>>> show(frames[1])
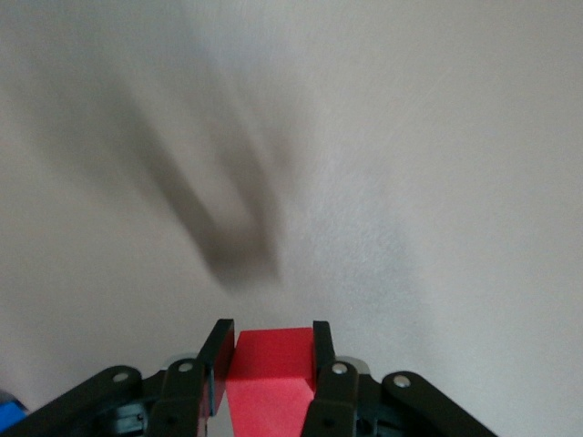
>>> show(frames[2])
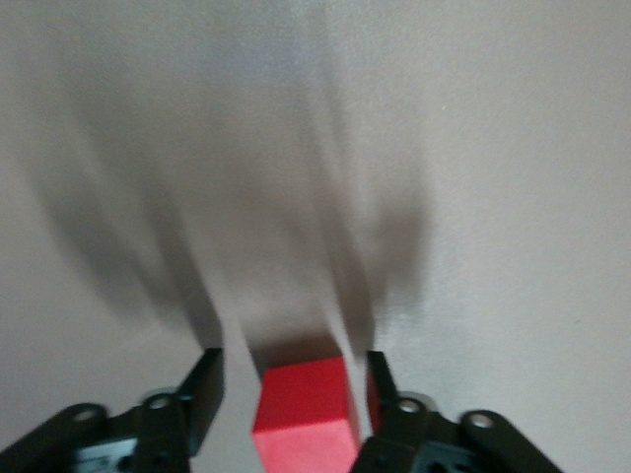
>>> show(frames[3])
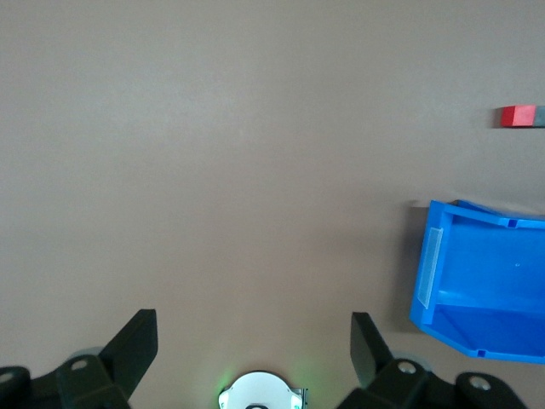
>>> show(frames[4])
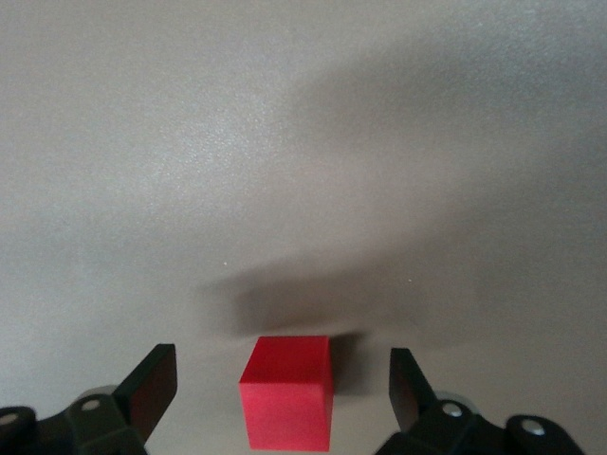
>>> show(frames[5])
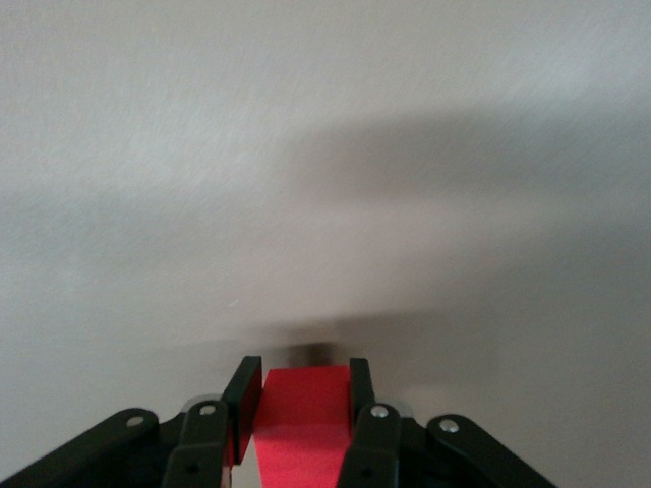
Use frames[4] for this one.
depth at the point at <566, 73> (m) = 0.133
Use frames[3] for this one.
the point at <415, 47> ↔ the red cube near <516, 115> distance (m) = 0.214
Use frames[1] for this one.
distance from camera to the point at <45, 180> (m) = 0.190
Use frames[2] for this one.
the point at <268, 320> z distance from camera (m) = 0.160
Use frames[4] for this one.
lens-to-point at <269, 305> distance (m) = 0.177
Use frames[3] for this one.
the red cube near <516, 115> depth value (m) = 0.576
